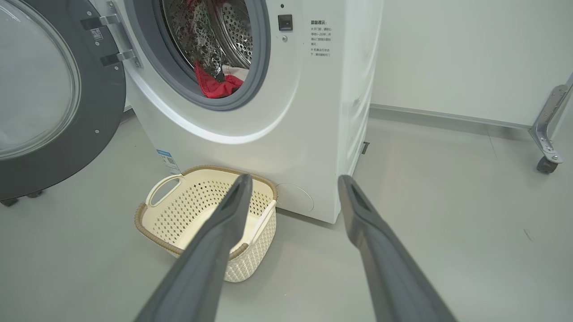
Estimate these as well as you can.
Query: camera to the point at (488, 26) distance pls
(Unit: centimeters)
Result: 66.7 cm
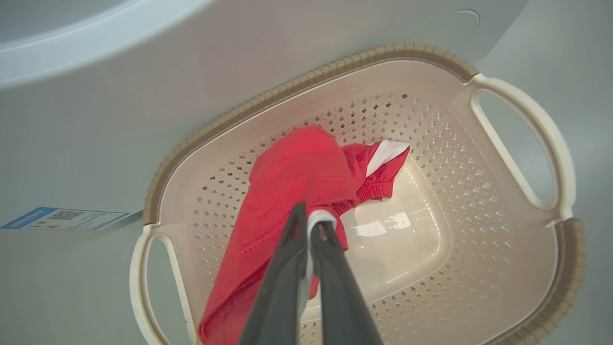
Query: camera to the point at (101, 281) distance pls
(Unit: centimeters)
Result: 29.3 cm
